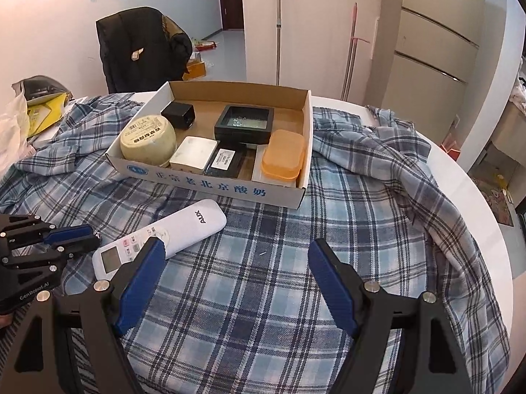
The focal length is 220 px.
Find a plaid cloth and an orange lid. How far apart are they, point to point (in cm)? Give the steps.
Plaid cloth: pixel (236, 329), depth ~ 15.5 cm
Orange lid: pixel (283, 158), depth ~ 22.2 cm
Offset across the image ~ 15.2 cm
Depth offset = 22.2 - 15.5 = 6.7 cm
Distance = sqrt(offset across the image**2 + depth offset**2) = sqrt(15.2**2 + 6.7**2) = 16.6 cm
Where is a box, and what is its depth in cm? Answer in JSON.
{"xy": [210, 98], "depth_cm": 35.4}
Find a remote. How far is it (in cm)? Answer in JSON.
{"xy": [202, 219], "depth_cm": 21.1}
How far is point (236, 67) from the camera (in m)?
2.217
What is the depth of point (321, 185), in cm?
24.6
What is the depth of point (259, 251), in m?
0.202
